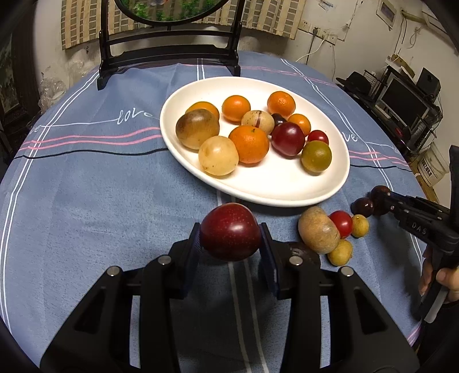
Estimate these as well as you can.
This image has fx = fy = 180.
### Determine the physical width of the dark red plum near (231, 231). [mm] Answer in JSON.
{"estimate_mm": 36}

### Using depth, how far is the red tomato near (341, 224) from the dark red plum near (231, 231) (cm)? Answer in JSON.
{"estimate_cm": 12.1}

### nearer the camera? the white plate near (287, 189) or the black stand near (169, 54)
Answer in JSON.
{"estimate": "white plate"}

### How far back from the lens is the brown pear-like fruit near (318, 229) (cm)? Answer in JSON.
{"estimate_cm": 12.6}

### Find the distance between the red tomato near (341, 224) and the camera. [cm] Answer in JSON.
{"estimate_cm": 14.4}

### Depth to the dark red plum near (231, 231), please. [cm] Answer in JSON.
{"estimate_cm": 9.5}

